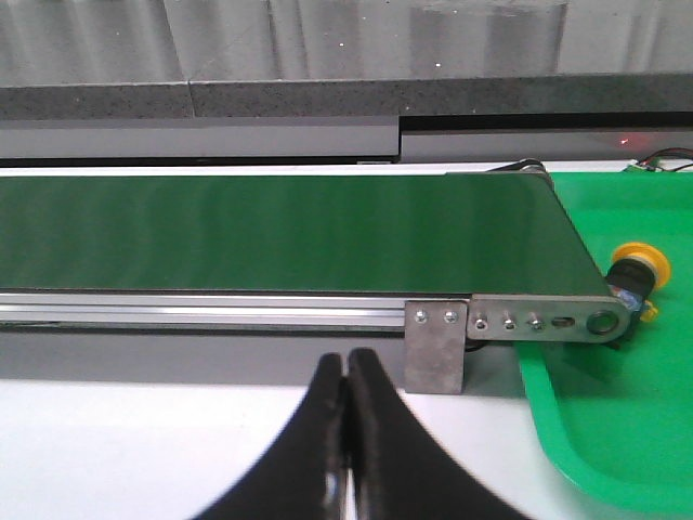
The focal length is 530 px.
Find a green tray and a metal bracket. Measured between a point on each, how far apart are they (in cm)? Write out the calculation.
Green tray: pixel (612, 411), depth ≈ 30.1 cm
Metal bracket: pixel (434, 324), depth ≈ 29.3 cm
Offset in the image plane ≈ 11.1 cm
Depth offset = 30.1 - 29.3 = 0.8 cm
Total distance = sqrt(offset in the image plane^2 + depth offset^2) = sqrt(11.1^2 + 0.8^2) = 11.1 cm
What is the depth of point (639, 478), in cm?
26.7
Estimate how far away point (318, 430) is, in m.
0.082
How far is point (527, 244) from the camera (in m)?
0.328
